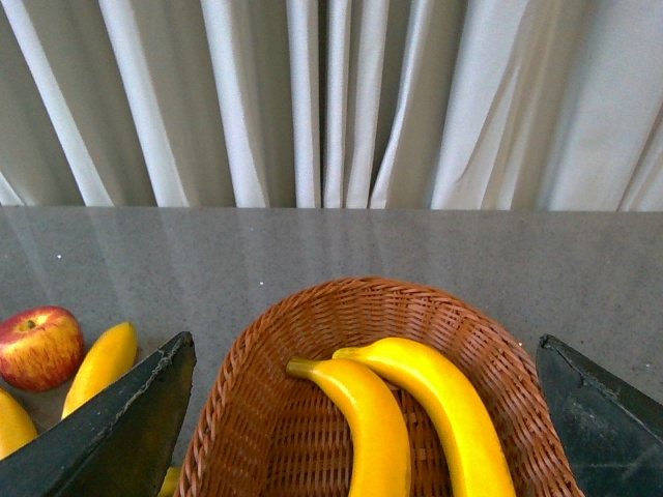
Which way and how far, on each of its three axes, should the hand travel to reach the thicker banana at pixel (447, 409) (centimeters)? Count right and down and forward as positive.
(7.4, 17.4, 12.3)

Check the distance from my fingertips to the thinner banana at pixel (363, 429). In centimeters, please.
20.6

